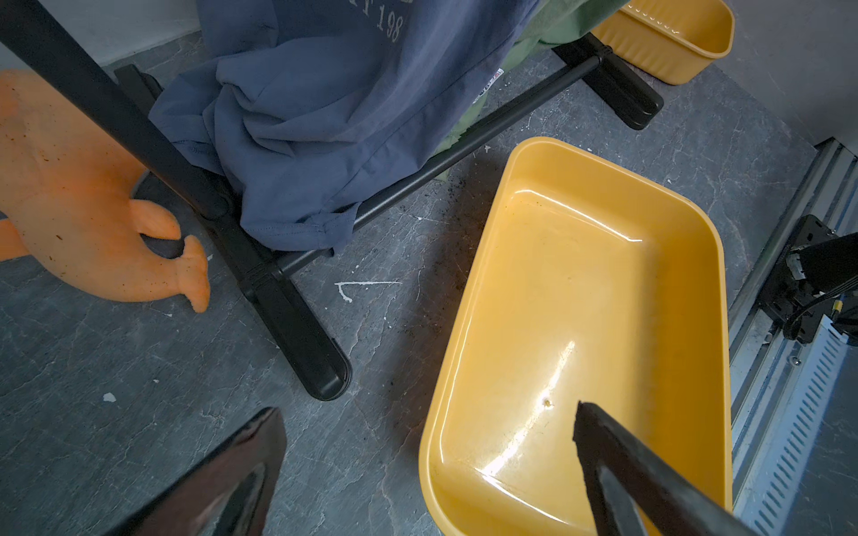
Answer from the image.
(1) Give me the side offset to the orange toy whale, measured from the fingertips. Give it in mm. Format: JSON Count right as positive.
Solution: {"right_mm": -260}
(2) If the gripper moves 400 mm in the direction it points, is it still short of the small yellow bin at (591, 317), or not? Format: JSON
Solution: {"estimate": false}
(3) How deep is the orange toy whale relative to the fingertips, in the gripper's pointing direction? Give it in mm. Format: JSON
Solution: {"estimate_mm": 151}
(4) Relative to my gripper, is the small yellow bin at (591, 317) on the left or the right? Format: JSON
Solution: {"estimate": "right"}
